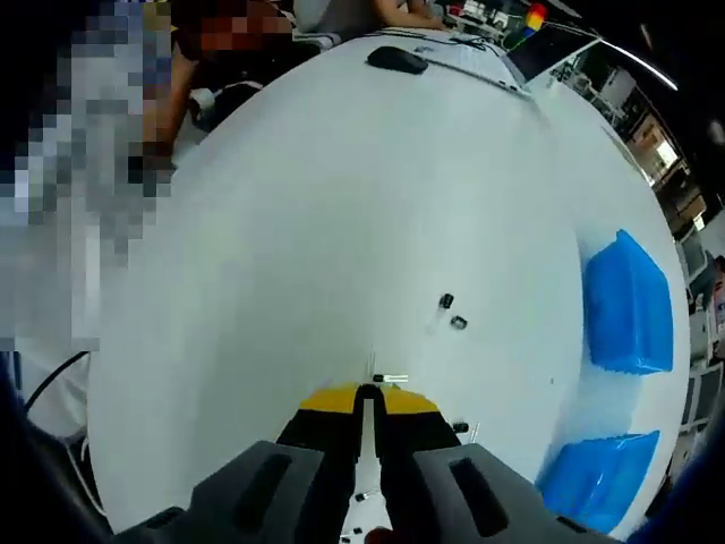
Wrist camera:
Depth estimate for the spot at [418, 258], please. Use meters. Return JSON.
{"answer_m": 0.153}
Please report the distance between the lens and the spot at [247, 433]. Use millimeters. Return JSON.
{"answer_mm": 105}
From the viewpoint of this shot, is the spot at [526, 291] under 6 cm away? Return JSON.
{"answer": false}
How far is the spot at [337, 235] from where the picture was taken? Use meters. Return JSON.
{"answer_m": 0.156}
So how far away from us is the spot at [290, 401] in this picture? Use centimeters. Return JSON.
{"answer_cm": 11.6}
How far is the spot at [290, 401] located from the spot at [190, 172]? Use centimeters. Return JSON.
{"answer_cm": 22.5}
